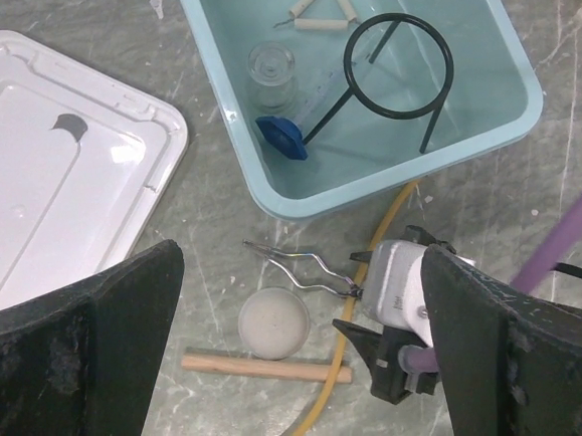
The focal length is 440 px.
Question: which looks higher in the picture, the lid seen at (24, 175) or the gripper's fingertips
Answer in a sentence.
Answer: In the picture, the lid seen at (24, 175) appears higher than the gripper's fingertips.

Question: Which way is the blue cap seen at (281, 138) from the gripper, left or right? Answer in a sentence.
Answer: From the hand's current position, the blue cap seen at (281, 138) is to the left.

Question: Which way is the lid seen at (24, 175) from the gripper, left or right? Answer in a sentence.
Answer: From the hand's current position, the lid seen at (24, 175) is to the left.

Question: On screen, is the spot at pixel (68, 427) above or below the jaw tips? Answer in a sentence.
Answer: In the 2D image, the spot at pixel (68, 427) is below the jaw tips.

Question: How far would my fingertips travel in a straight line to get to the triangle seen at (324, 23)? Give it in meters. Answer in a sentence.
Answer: From the fingertips, the distance to the triangle seen at (324, 23) comes to 0.351 meters.

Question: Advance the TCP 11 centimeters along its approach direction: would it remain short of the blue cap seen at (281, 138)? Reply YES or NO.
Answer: YES.

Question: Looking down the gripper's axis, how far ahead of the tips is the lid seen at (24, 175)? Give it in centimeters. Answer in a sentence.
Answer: Along the gripper's pointing direction, the lid seen at (24, 175) lies ahead of the fingertips by 18.4 centimeters.

